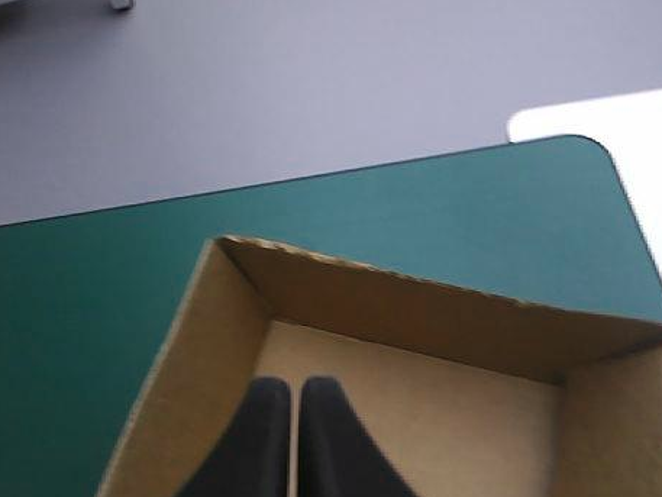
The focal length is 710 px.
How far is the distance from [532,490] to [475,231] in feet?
0.634

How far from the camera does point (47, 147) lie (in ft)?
3.098

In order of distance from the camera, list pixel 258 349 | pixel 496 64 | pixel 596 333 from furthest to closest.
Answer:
1. pixel 496 64
2. pixel 258 349
3. pixel 596 333

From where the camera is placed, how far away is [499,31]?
93.2cm

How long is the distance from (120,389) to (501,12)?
2.298 ft

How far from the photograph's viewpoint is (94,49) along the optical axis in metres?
1.039

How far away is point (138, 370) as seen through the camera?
53.6cm

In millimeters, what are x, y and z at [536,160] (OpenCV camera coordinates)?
(164, -71, 585)

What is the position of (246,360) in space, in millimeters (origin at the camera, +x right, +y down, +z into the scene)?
(-60, 80, 510)

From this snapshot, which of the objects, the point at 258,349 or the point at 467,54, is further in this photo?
the point at 467,54

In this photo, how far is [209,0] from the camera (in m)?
1.056

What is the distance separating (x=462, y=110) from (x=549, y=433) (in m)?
0.494

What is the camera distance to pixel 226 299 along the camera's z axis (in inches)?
18.68

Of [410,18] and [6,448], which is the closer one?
[6,448]

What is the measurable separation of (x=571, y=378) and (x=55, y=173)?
70.0 centimetres

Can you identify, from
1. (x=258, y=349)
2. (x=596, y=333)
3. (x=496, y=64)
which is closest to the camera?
(x=596, y=333)

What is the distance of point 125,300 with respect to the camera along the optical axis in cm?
57.0

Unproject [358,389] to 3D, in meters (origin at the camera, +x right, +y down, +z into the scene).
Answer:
(0.019, 0.098, 0.502)

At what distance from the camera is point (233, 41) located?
100.3 centimetres

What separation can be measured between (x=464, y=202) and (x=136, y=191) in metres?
0.464

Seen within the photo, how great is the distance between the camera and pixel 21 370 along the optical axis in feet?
1.803

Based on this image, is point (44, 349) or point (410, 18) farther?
point (410, 18)

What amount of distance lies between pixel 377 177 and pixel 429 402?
0.197 meters
